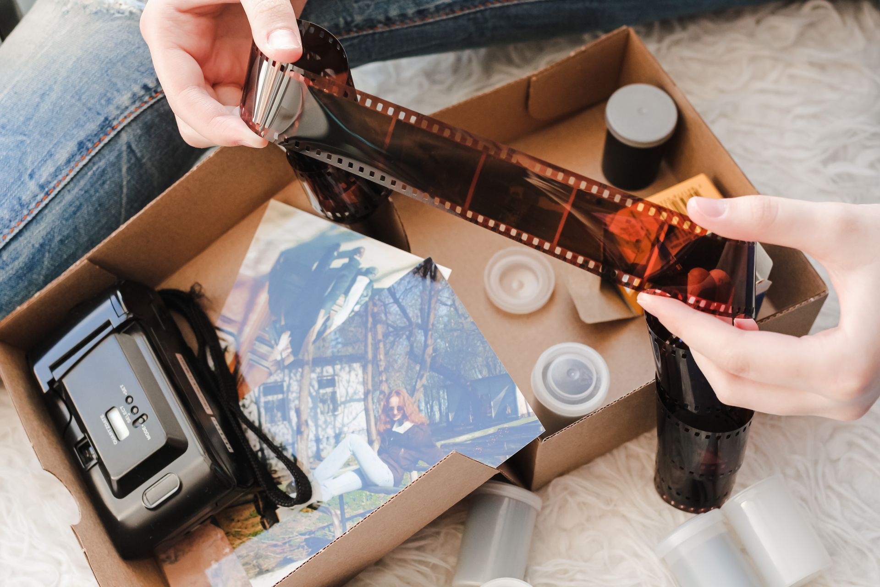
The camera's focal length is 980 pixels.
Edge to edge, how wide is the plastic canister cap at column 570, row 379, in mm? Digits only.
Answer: 31
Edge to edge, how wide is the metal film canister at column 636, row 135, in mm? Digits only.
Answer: 27
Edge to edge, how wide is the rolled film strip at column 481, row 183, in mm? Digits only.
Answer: 29
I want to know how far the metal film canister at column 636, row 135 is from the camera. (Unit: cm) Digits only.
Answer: 42.2
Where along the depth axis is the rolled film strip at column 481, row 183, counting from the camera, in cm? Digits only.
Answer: 35.7
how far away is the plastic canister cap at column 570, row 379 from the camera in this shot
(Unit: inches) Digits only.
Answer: 15.5
